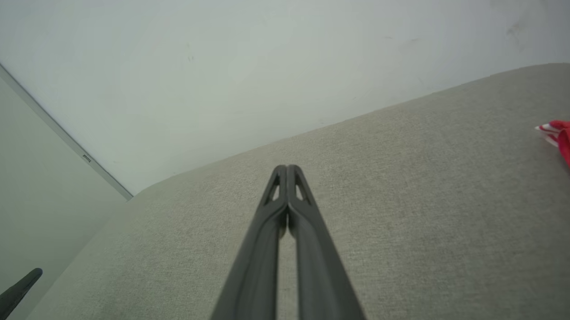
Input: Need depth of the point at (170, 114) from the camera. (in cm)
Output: 74.7 cm
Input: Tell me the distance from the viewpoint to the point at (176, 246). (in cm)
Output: 35.6 cm
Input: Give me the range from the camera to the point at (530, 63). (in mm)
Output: 480 mm
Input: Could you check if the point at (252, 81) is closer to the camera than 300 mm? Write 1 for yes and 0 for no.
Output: 0
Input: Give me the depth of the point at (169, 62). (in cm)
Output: 64.2 cm
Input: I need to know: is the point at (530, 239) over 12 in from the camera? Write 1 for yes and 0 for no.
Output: 0
